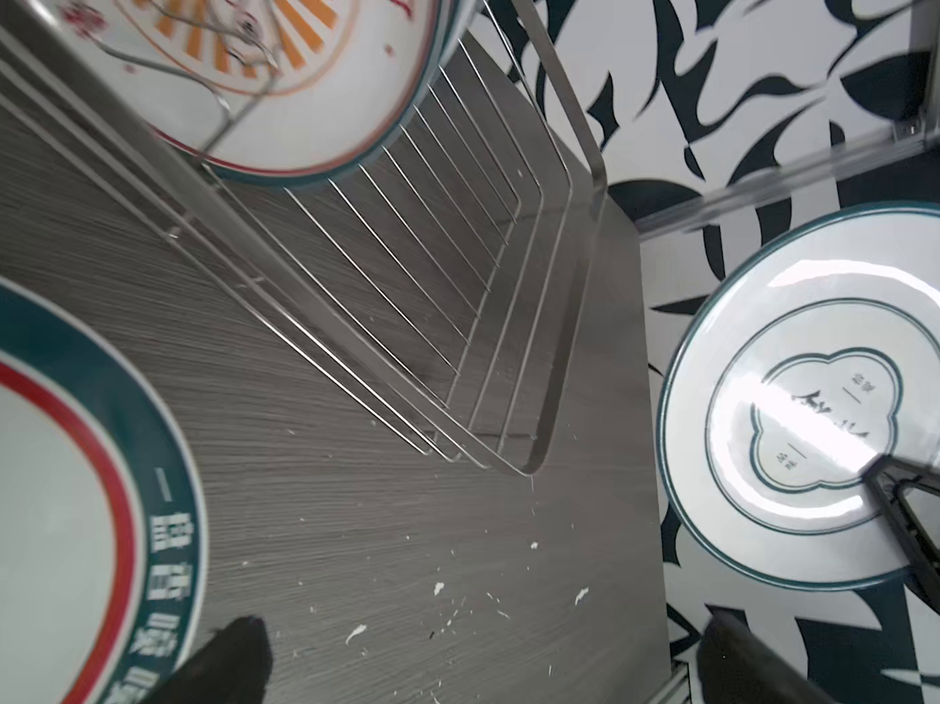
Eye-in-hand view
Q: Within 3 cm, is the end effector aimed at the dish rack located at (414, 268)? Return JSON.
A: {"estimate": false}
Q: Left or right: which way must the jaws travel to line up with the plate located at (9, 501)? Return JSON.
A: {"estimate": "left"}
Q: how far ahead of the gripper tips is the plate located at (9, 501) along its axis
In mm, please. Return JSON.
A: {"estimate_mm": 71}
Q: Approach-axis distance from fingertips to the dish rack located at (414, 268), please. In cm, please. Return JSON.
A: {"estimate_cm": 31.3}
